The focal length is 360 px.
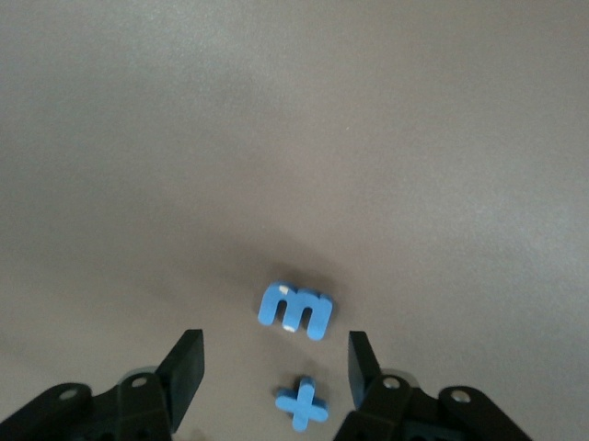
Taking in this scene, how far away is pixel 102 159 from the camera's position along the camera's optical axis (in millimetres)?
191

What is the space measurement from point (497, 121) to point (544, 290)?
8.9 cm

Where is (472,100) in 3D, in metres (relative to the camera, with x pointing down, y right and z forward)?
(-0.059, 0.083, 0.168)

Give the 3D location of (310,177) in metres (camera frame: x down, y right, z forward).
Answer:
(-0.024, 0.007, 0.182)

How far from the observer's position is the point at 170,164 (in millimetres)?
188

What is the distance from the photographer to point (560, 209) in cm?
17.2

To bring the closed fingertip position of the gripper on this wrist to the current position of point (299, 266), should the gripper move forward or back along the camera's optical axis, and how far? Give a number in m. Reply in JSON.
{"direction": "forward", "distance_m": 0.026}

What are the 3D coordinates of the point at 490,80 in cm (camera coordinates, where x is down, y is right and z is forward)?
(-6.8, 9.1, 16.6)

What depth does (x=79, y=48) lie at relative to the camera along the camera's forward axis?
0.600 feet

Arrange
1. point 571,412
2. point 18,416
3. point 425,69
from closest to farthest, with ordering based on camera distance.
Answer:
point 18,416 < point 425,69 < point 571,412

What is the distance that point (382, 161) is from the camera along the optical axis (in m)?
0.177

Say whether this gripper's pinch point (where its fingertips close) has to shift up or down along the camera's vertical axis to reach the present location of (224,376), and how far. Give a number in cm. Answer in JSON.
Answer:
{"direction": "down", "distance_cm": 2.6}

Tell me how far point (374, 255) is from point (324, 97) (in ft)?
0.274

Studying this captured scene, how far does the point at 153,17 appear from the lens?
0.580 ft

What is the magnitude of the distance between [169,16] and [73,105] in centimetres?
7.0

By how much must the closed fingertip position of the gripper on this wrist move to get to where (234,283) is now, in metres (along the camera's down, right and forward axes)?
(-0.030, -0.024, 0.031)

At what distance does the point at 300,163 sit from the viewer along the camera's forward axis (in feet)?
0.595

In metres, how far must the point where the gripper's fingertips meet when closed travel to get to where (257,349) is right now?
0.039

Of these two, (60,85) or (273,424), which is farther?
(273,424)

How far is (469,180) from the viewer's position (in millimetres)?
174

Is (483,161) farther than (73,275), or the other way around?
(73,275)

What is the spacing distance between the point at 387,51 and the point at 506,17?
5.4 cm

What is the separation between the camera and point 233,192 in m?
0.187

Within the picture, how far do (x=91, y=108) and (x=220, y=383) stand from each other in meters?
0.168

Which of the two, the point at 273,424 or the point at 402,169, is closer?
the point at 402,169

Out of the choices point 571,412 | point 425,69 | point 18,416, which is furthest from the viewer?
point 571,412

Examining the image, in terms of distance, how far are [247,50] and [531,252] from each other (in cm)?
17.3
